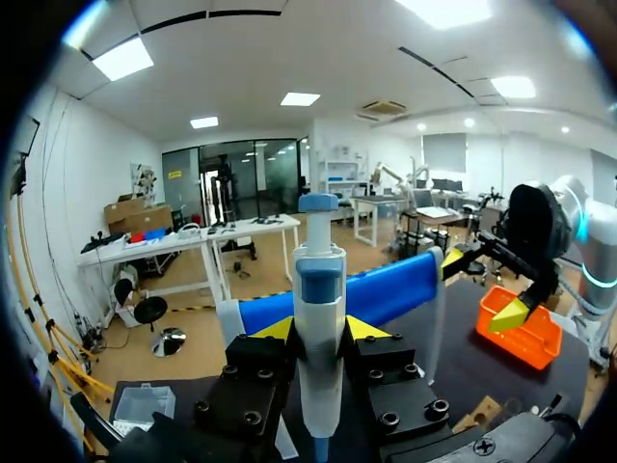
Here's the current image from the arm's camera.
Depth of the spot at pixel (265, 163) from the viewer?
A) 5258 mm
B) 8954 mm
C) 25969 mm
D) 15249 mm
A
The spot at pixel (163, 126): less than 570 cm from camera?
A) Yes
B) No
A
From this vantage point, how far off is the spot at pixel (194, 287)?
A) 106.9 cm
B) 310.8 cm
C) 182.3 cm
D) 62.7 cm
C
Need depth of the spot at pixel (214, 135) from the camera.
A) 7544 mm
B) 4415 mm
B
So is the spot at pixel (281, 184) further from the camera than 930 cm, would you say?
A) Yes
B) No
B
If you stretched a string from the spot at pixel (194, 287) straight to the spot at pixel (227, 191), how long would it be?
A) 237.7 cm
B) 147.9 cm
B
